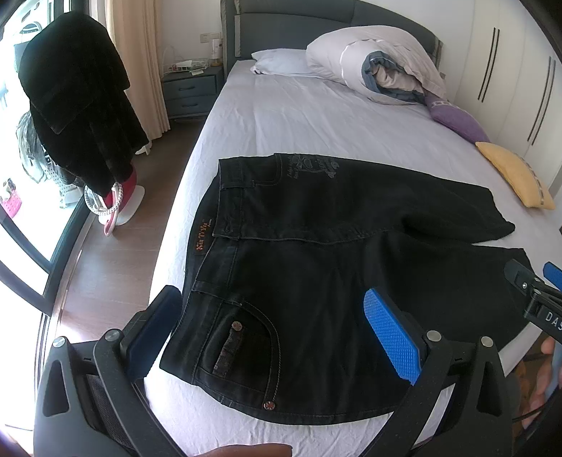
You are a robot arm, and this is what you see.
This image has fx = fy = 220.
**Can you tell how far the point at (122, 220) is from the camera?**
About 98.9 cm.

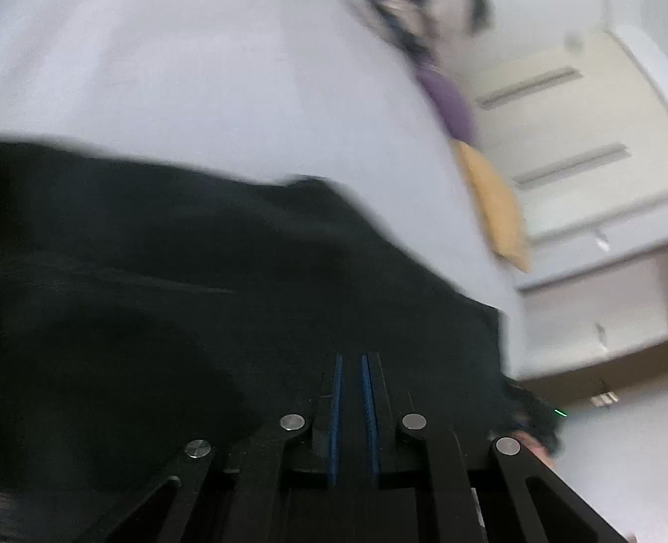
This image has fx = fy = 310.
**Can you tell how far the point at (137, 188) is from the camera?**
About 11.9 cm.

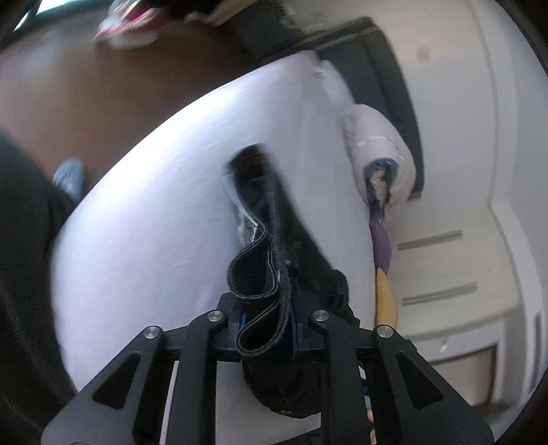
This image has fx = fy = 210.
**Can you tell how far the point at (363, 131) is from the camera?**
About 100.8 cm.

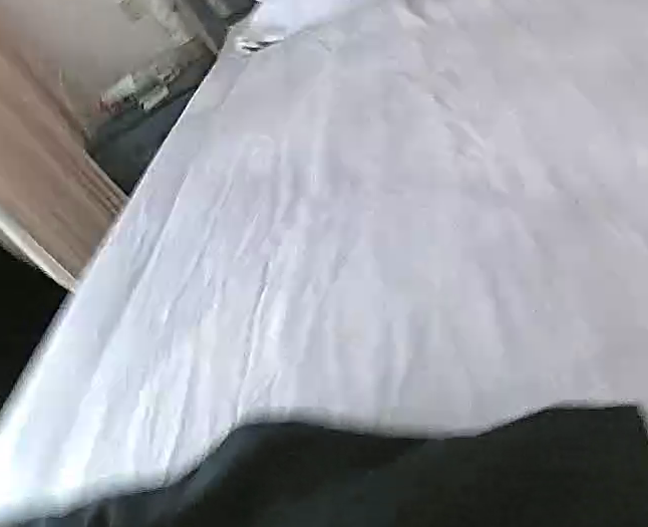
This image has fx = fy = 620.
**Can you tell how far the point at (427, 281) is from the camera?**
About 36.3 cm.

